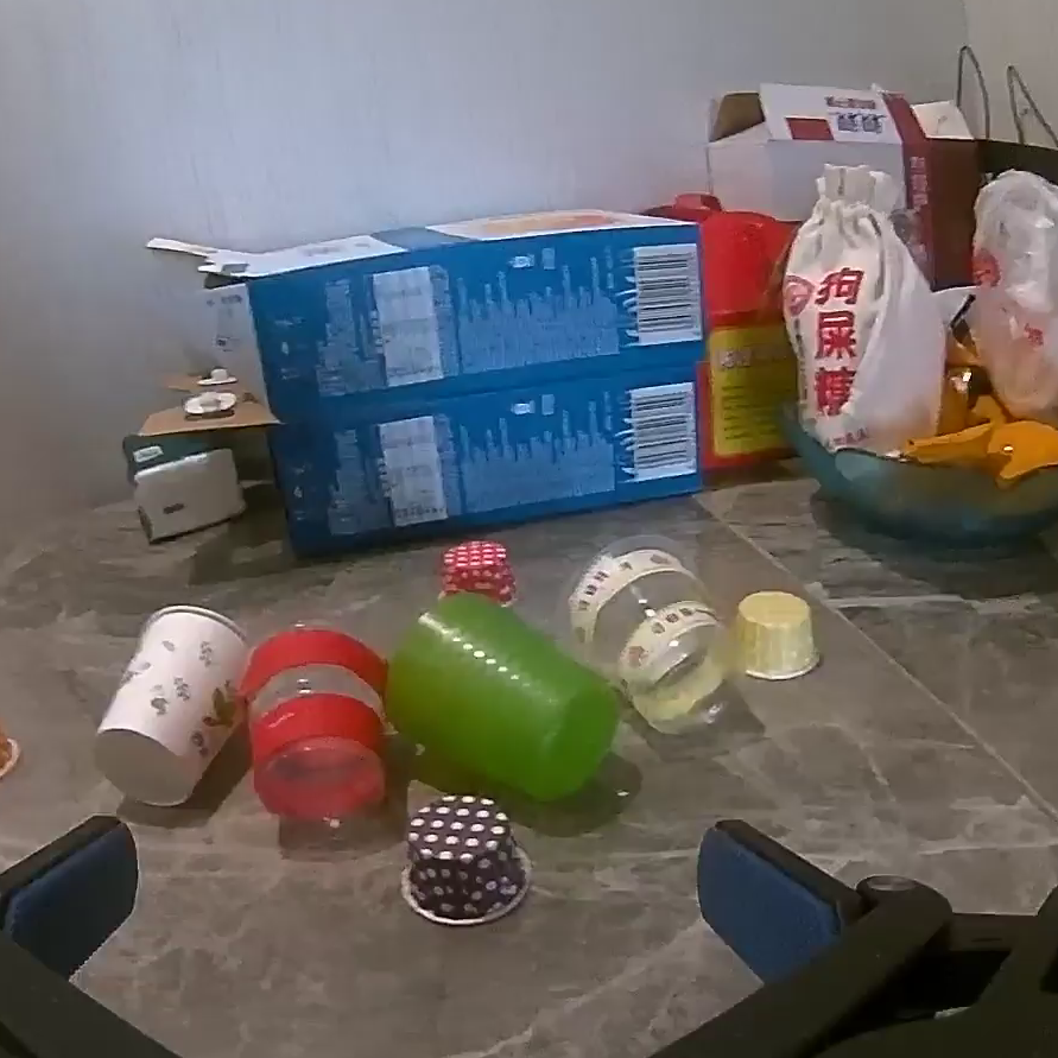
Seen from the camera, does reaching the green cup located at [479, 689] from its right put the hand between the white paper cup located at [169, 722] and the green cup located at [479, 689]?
No.
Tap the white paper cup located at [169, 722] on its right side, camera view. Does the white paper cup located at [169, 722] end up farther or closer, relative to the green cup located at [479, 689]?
Farther.
